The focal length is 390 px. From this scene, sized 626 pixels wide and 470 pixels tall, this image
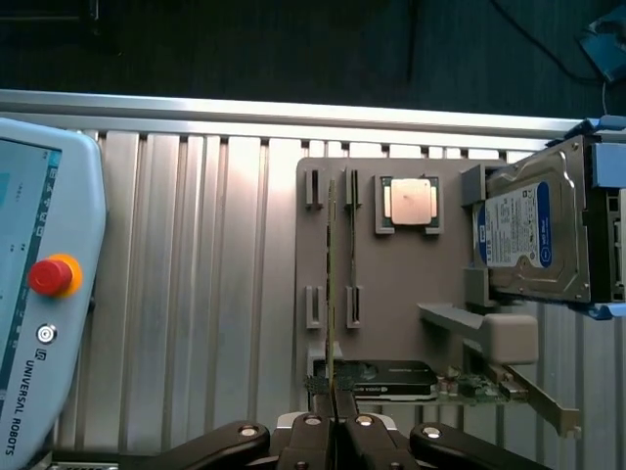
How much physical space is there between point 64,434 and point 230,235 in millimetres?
237

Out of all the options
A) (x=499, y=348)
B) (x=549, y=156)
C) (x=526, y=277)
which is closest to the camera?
(x=499, y=348)

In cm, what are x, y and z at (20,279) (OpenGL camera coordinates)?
(-25.2, -3.4, -32.9)

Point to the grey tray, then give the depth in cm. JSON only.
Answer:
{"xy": [391, 294], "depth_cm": 36.3}

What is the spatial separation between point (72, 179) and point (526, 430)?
0.481m

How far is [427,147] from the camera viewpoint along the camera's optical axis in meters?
0.386

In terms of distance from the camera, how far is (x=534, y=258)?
0.270 metres

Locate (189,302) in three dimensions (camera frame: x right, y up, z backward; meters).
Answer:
(-0.117, -0.059, -0.365)

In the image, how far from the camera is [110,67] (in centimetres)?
122.2

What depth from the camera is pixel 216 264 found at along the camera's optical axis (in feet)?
1.212

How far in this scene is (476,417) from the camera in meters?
0.371

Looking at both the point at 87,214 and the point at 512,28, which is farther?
the point at 512,28

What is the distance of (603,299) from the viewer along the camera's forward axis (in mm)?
221

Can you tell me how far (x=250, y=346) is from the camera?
1.195 ft

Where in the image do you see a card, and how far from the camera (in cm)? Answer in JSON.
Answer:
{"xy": [478, 388], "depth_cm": 30.4}

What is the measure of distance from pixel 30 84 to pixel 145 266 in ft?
4.028

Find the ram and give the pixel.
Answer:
[334, 294]

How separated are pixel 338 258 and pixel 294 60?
1.077m

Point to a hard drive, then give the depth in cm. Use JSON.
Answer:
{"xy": [532, 240], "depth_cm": 27.1}

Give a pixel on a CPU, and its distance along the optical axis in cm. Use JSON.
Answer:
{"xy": [410, 205], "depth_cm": 35.6}

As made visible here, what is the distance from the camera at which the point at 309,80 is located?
1248 millimetres

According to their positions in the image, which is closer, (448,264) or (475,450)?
(475,450)
